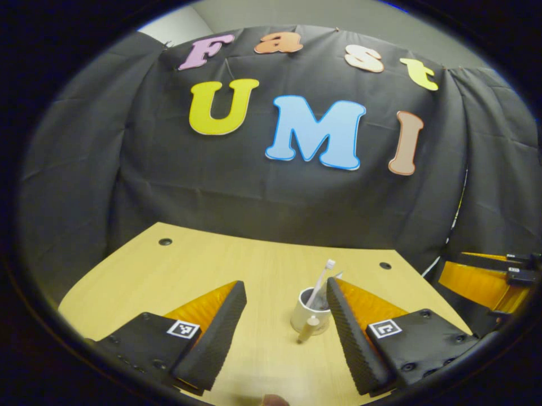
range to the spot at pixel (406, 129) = 654 millimeters.
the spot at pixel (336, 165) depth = 786 millimeters.
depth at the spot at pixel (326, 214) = 878 millimeters.
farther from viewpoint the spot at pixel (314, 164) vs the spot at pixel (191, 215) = The spot at pixel (191, 215).
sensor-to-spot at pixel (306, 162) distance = 806 millimeters.
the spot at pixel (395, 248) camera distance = 870 millimeters.
